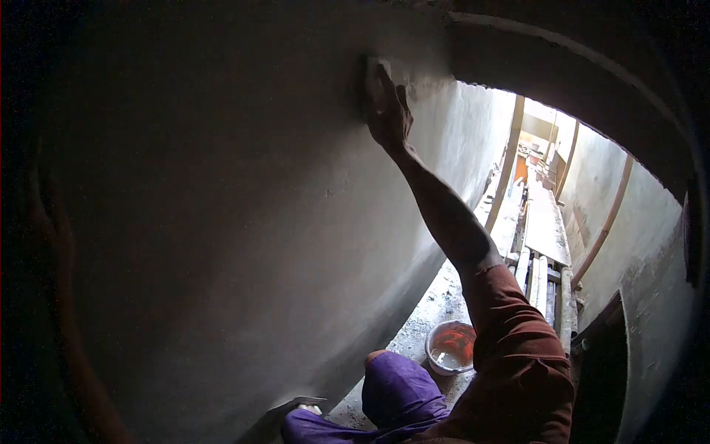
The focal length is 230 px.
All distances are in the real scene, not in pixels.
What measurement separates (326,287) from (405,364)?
0.338 metres

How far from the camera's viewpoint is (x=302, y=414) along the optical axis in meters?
0.504

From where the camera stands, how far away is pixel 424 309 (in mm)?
1047

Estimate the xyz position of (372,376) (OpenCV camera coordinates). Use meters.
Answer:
(0.055, 0.421, 0.554)

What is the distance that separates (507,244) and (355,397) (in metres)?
1.391

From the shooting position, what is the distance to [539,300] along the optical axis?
0.846m

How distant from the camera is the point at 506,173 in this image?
1074 millimetres

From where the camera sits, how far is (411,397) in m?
0.459

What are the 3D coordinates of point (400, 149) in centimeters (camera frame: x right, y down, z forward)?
(9.1, -15.5, 41.7)

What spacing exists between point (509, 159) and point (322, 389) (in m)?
1.526

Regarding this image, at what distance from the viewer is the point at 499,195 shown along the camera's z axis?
3.675 ft

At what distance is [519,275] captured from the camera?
1038 mm

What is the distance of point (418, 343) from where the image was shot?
896 millimetres

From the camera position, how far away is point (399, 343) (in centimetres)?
91.0

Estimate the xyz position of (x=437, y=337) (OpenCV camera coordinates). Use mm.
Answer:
(354, 454, 833)
